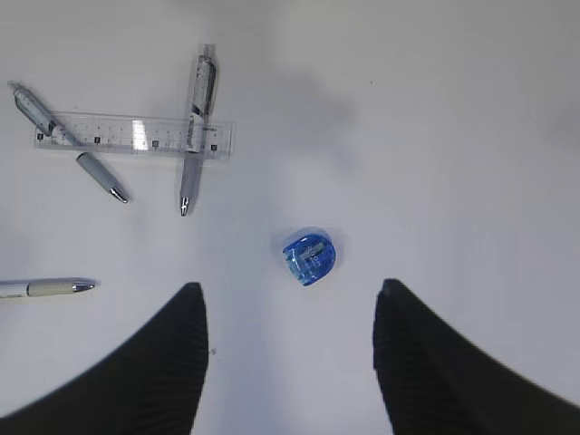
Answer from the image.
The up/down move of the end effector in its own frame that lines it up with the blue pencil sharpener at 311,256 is 119 mm down.
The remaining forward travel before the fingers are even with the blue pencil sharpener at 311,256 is 211 mm.
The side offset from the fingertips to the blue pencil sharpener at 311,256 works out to 23 mm to the right.
